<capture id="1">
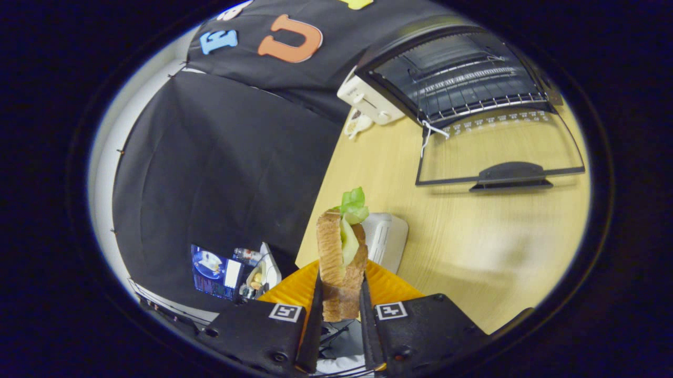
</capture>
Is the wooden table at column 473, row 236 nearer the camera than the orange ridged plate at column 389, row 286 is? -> no
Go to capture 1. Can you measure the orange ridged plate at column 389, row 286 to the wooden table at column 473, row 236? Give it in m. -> The distance is about 0.153 m.
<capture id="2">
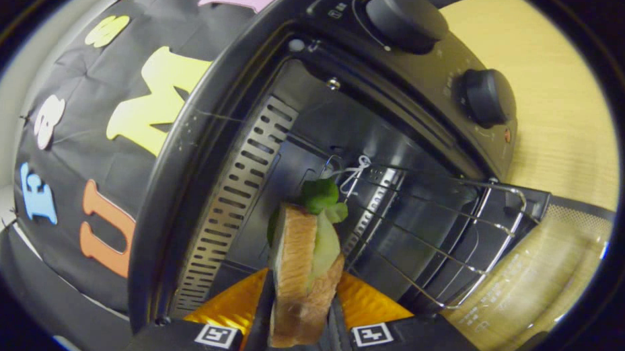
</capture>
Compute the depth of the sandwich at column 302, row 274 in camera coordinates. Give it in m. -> 0.099 m from the camera.
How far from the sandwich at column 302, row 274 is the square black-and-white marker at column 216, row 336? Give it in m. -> Looks like 0.056 m.
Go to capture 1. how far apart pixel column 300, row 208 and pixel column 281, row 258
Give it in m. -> That's roughly 0.367 m.
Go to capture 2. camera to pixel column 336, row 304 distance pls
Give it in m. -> About 0.089 m.
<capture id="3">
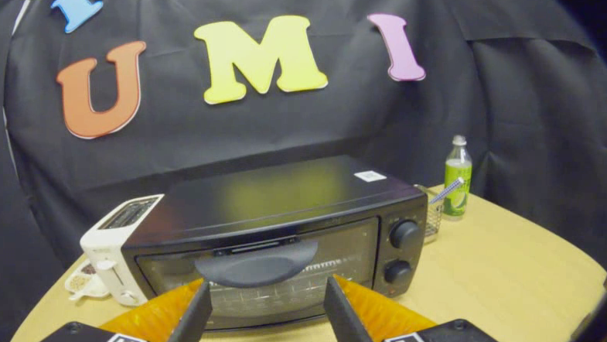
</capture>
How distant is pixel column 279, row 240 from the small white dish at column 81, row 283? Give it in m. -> Just about 0.458 m.
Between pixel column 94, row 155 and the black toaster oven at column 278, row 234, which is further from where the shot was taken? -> Pixel column 94, row 155 is more distant.
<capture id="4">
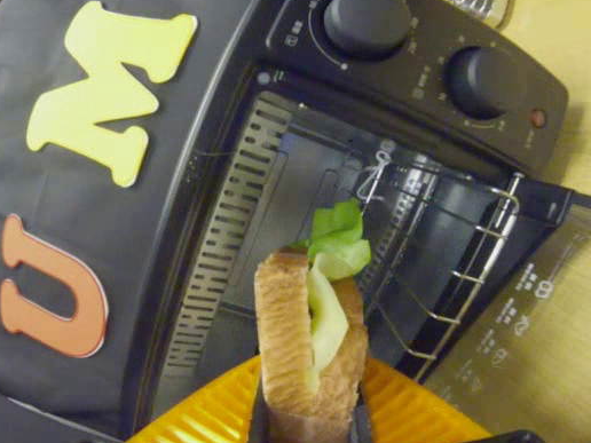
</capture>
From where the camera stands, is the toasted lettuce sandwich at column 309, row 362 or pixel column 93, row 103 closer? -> It's the toasted lettuce sandwich at column 309, row 362.
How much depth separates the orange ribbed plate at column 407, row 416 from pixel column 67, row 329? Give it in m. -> By about 0.580 m.
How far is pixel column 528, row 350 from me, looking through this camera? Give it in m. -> Around 0.151 m.
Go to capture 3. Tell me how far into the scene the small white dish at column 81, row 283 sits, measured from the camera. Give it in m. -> Maybe 0.301 m.
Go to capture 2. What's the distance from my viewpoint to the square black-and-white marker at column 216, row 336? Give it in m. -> Close to 0.051 m.
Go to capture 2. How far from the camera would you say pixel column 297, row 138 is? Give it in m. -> Pixel column 297, row 138 sits about 0.253 m away.
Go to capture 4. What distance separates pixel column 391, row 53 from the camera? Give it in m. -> 0.127 m from the camera.
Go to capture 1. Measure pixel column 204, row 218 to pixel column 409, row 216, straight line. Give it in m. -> The distance is about 0.962 m.
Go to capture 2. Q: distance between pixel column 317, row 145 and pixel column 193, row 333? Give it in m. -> approx 0.237 m
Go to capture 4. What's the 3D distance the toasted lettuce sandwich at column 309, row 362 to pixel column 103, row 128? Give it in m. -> About 0.655 m, straight-line.
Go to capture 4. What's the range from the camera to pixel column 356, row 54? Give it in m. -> I'd say 0.127 m.
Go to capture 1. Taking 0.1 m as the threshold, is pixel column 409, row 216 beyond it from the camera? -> yes
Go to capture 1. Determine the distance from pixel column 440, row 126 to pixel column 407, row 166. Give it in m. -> approx 0.110 m
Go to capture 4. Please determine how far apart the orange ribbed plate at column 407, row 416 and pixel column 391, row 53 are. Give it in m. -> Roughly 0.142 m.
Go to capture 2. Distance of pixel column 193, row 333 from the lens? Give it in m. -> It's 0.049 m away.
